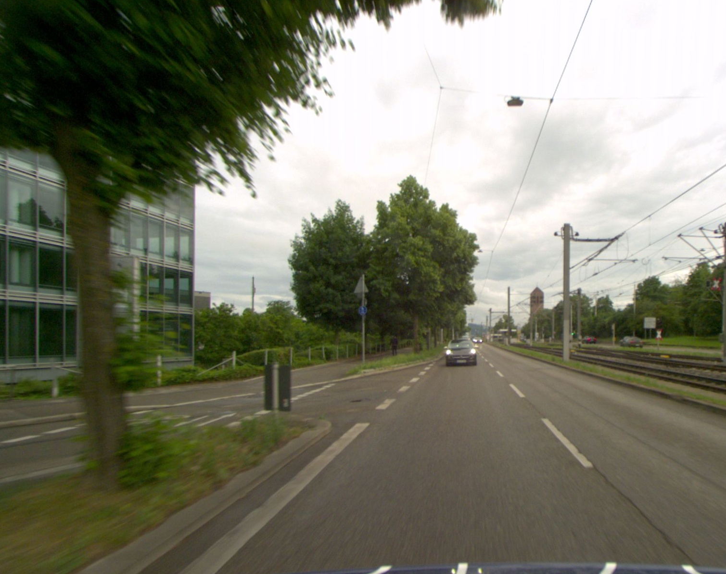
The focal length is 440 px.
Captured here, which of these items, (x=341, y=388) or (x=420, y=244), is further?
(x=420, y=244)

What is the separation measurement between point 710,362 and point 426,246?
20014mm

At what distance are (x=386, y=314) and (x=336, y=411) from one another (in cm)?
3326

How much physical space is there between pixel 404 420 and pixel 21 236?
29.3 metres

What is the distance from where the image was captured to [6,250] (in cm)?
2936

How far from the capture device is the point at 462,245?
31532 mm

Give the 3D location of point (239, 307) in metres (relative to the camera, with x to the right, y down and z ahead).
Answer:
(-16.51, 3.30, 68.17)

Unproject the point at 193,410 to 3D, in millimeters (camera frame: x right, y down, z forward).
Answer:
(-4098, 3161, 12018)

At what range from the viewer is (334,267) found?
34038 millimetres

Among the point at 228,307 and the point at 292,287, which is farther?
the point at 228,307

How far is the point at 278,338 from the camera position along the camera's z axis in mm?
75109

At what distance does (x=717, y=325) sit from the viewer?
6484 centimetres

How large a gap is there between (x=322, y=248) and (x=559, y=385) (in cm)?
2468

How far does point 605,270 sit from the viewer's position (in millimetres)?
23793

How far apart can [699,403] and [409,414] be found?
6.29 m

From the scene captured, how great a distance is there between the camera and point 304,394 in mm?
14440

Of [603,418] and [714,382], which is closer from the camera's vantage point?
[603,418]

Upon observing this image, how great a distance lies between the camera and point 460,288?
33.1 m

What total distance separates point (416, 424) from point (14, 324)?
2965 cm

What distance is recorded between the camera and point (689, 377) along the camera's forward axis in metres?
14.5

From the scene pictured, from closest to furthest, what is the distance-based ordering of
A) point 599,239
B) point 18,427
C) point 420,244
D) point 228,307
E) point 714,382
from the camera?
point 18,427, point 714,382, point 599,239, point 420,244, point 228,307

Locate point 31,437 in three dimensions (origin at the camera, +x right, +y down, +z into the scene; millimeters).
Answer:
(-6062, 2922, 9654)

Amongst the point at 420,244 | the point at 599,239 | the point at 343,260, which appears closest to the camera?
the point at 599,239
